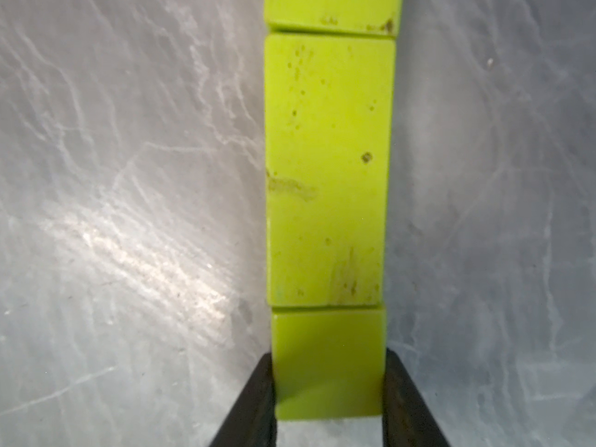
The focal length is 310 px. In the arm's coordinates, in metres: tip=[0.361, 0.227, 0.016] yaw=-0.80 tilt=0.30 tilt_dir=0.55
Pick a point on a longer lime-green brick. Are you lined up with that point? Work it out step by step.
Longer lime-green brick: at (327, 167)
Spot straight below the gripper: (332, 369)
Error right in the picture ≈ -0.002 m
Error up in the picture ≈ 0.059 m
Picture right, in the arm's axes = (cos(yaw), sin(yaw)) = (cos(-0.80), sin(-0.80)) = (0.697, -0.717)
Picture up, in the arm's axes = (-sin(yaw), cos(yaw)) = (0.717, 0.697)
Move = error right * picture right + error up * picture up = -0.002 * (0.697, -0.717) + 0.059 * (0.717, 0.697) = (0.041, 0.043) m
Goal = tip + move = (0.361, 0.227) + (0.041, 0.043) = (0.402, 0.270) m
Length of the move = sqrt(0.041^2 + 0.043^2) = 0.059 m
Lined up (within 0.02 m)? 0.059 >= 0.02, so no
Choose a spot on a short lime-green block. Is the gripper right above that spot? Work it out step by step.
Short lime-green block: at (327, 342)
Spot straight below the gripper: (332, 369)
Error right in the picture ≈ -0.001 m
Error up in the picture ≈ 0.016 m
Picture right, in the arm's axes = (cos(yaw), sin(yaw)) = (cos(-0.80), sin(-0.80)) = (0.697, -0.717)
Picture up, in the arm's axes = (-sin(yaw), cos(yaw)) = (0.717, 0.697)
Move = error right * picture right + error up * picture up = -0.001 * (0.697, -0.717) + 0.016 * (0.717, 0.697) = (0.011, 0.012) m
Goal = tip + move = (0.361, 0.227) + (0.011, 0.012) = (0.372, 0.239) m
Length of the move = sqrt(0.011^2 + 0.012^2) = 0.016 m
Lined up (within 0.02 m)? 0.016 < 0.02, so yes
